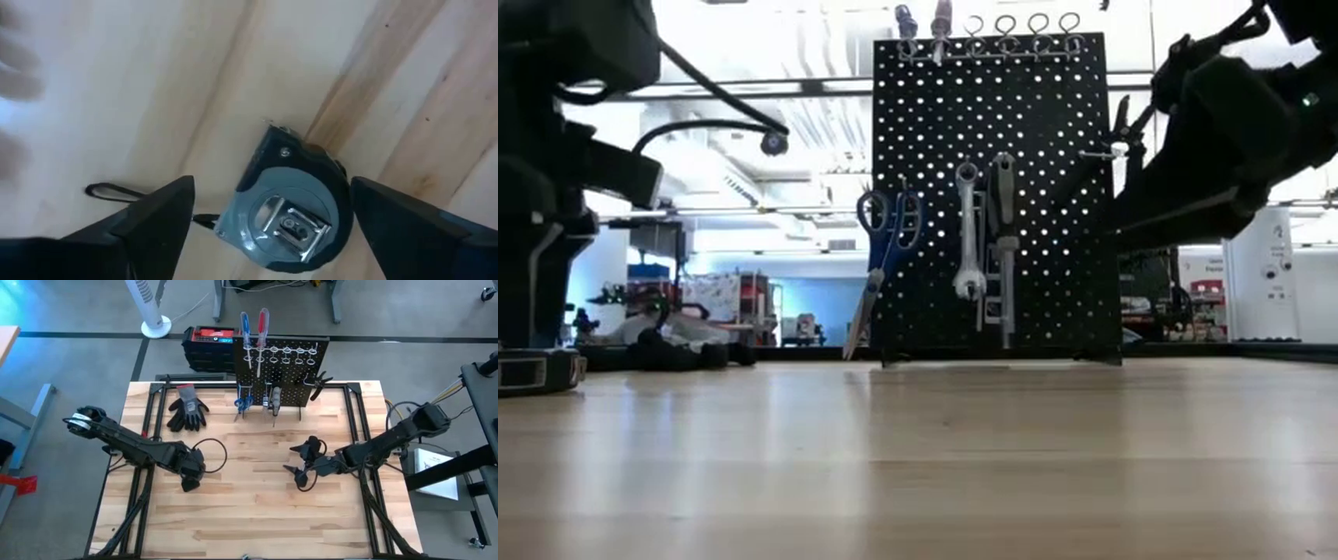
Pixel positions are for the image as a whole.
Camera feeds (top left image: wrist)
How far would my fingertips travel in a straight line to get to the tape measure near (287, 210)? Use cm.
I estimate 1.5 centimetres.

